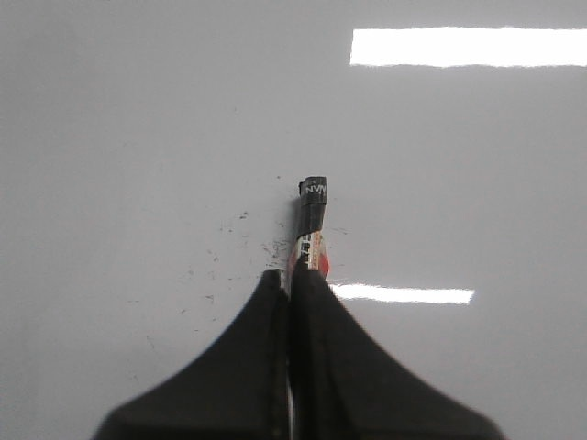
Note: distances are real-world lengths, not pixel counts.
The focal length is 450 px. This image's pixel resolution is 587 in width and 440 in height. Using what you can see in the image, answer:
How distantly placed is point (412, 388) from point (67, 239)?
1.100 feet

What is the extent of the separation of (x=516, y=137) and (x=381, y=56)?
0.129m

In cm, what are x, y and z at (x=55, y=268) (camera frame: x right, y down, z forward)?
(-17.9, 5.1, 33.9)

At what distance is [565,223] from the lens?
1.157ft

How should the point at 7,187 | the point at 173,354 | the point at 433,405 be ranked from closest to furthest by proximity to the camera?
the point at 433,405
the point at 173,354
the point at 7,187

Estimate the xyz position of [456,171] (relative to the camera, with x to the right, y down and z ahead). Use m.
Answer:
(0.129, -0.022, 0.360)

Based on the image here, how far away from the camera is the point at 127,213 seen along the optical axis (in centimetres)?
35.0

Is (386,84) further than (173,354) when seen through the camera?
Yes

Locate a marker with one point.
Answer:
(312, 220)

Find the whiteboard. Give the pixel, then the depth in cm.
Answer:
[138,137], 36.4 cm

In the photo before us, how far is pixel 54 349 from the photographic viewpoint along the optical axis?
1.068 ft

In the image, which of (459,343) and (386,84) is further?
(386,84)

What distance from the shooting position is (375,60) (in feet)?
1.248

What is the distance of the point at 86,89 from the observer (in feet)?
1.222

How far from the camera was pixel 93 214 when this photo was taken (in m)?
0.349

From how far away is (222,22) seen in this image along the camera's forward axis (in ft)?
1.270

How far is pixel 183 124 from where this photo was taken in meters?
0.367

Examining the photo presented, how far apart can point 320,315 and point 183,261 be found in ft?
0.858

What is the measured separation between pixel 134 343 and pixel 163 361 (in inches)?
1.00
